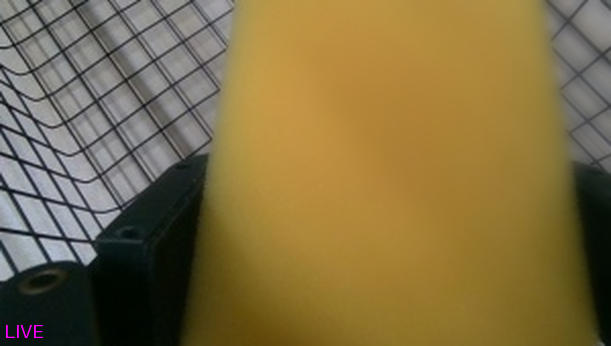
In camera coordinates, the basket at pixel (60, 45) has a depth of 180 mm.
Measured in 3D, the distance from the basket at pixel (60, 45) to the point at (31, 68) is 14 mm.
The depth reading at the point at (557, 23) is 173 mm.
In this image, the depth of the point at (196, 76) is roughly 174 mm.
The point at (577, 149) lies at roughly 162 mm from the camera.
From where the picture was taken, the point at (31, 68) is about 177 mm away.
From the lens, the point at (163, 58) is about 177 mm away.
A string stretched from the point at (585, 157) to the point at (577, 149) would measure 4 mm.
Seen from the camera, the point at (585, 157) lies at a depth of 161 mm.
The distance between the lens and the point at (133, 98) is 173 mm.
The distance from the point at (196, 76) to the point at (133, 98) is 25 mm.
